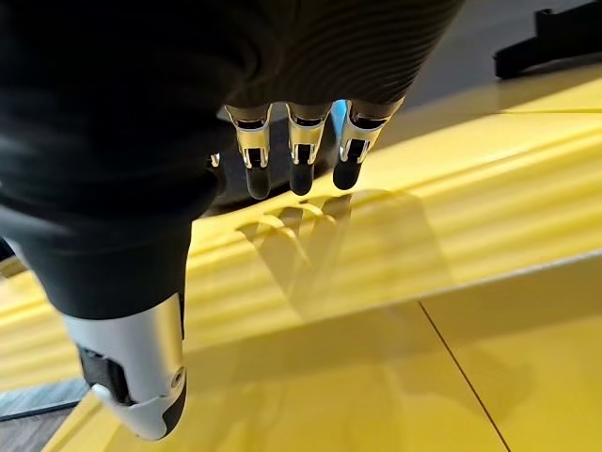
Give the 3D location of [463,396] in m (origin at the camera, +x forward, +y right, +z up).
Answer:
(0.297, 0.176, -0.156)

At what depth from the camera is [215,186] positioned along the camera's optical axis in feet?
0.233

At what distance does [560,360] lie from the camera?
28.6 centimetres

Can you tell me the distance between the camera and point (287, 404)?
377mm

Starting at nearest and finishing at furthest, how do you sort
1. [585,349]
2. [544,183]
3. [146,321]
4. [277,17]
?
[277,17] → [146,321] → [544,183] → [585,349]

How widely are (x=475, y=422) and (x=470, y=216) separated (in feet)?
0.760

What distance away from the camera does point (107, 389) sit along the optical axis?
3.28 inches

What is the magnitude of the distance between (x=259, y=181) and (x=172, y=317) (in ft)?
0.415

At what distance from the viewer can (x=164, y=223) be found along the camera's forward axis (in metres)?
0.064

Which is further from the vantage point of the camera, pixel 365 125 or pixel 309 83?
pixel 365 125

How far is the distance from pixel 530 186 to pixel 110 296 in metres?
0.181

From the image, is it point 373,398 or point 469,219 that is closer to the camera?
point 469,219

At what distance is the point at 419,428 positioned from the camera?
0.288m

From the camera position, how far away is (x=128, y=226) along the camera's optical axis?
6.0 cm

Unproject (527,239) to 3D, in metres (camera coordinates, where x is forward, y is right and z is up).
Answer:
(0.153, 0.124, 0.000)

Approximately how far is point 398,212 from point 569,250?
91mm

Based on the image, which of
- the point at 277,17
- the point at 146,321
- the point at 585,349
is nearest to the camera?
the point at 277,17

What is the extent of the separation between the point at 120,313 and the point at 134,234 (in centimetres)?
2.3

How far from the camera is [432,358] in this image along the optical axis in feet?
1.149

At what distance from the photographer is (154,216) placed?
0.204 feet

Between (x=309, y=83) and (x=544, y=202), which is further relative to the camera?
(x=544, y=202)

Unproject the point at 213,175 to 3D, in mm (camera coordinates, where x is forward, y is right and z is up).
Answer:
(71, -18, 16)

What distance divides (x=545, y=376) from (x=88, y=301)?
378 millimetres
